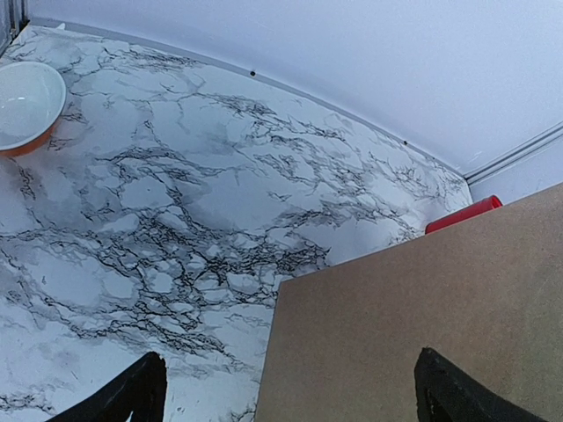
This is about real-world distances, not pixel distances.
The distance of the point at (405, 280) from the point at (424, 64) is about 460mm.
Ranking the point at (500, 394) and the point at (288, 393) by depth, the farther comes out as the point at (288, 393).
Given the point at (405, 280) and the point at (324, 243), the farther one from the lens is the point at (324, 243).
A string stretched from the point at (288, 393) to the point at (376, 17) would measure 518mm.
